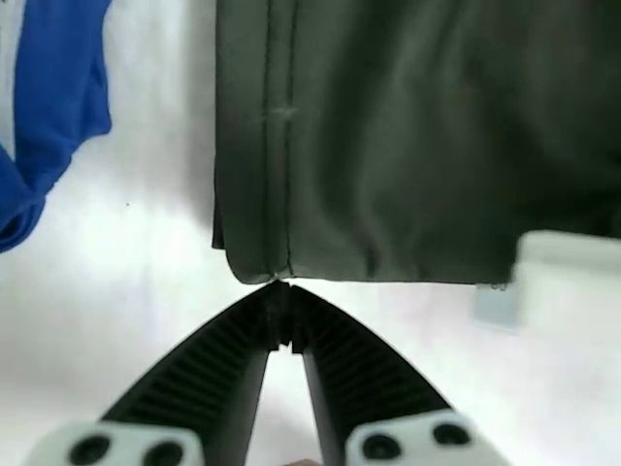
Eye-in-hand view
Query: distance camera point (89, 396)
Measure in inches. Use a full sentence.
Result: The depth of point (89, 396) is 7.1 in.
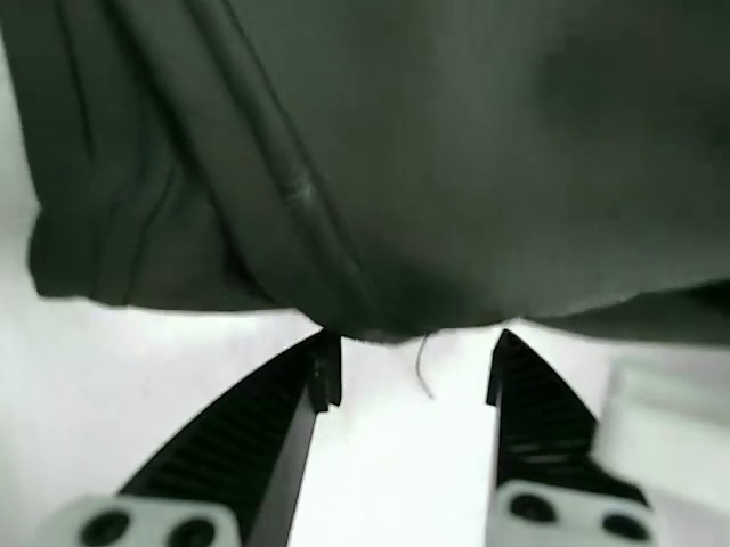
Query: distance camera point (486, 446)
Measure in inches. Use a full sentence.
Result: The depth of point (486, 446) is 6.3 in.
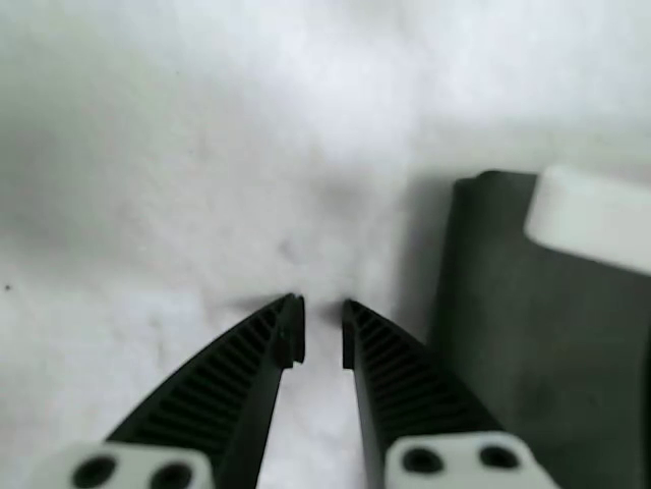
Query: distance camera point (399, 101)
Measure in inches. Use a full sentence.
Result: The depth of point (399, 101) is 3.8 in.
